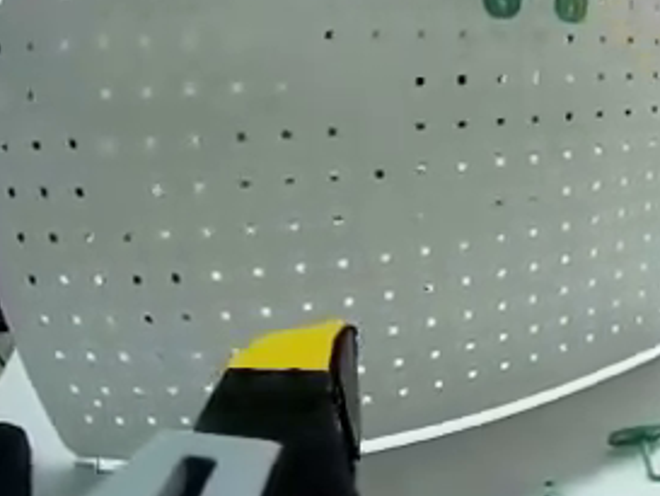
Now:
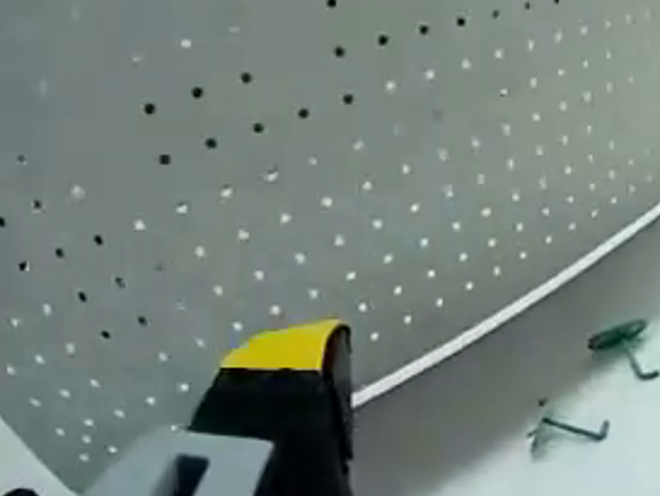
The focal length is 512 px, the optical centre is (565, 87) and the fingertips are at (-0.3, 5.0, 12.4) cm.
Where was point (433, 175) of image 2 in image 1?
[489, 254]
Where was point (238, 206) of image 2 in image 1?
[301, 241]
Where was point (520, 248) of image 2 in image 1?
[561, 340]
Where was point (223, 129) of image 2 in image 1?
[302, 172]
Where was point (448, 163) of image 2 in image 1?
[505, 246]
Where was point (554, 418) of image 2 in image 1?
out of view
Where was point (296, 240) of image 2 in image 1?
[349, 285]
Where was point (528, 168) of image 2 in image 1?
[580, 265]
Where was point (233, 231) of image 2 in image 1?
[292, 261]
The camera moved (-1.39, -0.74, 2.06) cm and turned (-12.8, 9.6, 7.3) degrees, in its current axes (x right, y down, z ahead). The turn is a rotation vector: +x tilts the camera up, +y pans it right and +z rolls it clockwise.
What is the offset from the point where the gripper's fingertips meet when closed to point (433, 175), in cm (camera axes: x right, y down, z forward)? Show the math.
Same point in image 1: (489, 254)
Lens distortion: too large to triangulate
Estimated depth: about 29.9 cm
Right of the camera: about -7.9 cm
Down from the camera: about 5.3 cm
From the fingertips = (right, down, depth) - fingertips = (-7.9, 5.3, 29.9) - (-0.3, 5.0, 12.4) = (-7.6, 0.3, 17.5) cm
Is that point where the fingertips would close? no
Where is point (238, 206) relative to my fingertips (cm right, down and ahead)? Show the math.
Same point in image 1: (301, 241)
Lens distortion: too large to triangulate
Estimated depth: about 21.4 cm
Right of the camera: about -16.4 cm
Down from the camera: about 6.0 cm
From the fingertips = (right, down, depth) - fingertips = (-16.4, 6.0, 21.4) - (-0.3, 5.0, 12.4) = (-16.1, 1.0, 9.0) cm
Is that point where the fingertips would close? no
